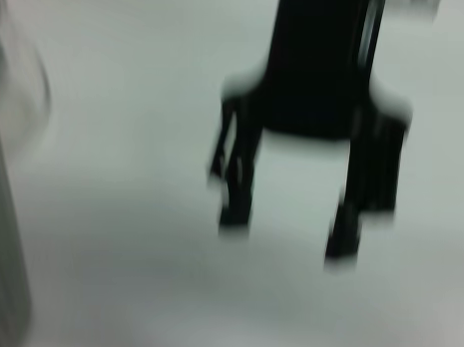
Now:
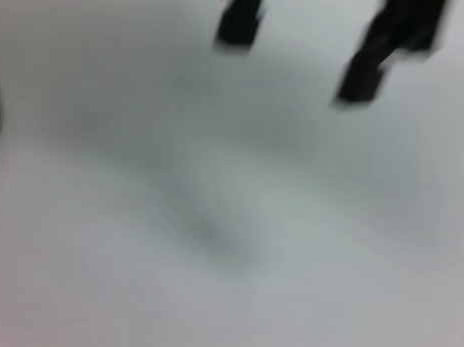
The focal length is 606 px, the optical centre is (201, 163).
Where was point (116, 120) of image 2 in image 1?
[127, 304]
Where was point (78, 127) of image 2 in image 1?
[97, 313]
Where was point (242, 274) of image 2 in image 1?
out of view
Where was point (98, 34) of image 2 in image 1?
[108, 235]
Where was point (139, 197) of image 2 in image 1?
out of view
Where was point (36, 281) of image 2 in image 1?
out of view
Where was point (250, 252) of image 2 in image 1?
out of view
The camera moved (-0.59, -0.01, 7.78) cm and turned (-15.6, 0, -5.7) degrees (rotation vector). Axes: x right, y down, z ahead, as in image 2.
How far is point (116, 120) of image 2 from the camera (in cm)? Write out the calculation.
Same point in image 1: (127, 304)
Lens distortion: small
Corrected for the turn = (127, 304) rotated by (15.6, 0, 5.7) degrees = (124, 129)
Shift in y = 129 - 120 = 9 px, too small to triangulate
Estimated depth: about 30.2 cm
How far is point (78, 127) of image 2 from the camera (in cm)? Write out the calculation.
Same point in image 1: (97, 313)
Lens distortion: small
Corrected for the turn = (97, 313) rotated by (15.6, 0, 5.7) degrees = (94, 135)
Shift in x = 94 - 78 = 16 px
Pixels from centre = 94 - 201 = -107 px
Depth = (focal length * move right - pixels from centre * move ahead) / shift = (606 * (-0.59) - (-107) * 7.78) / 16 = (-357.54 - (-832.46)) / 16 = 474.92 / 16 = 29.7 cm
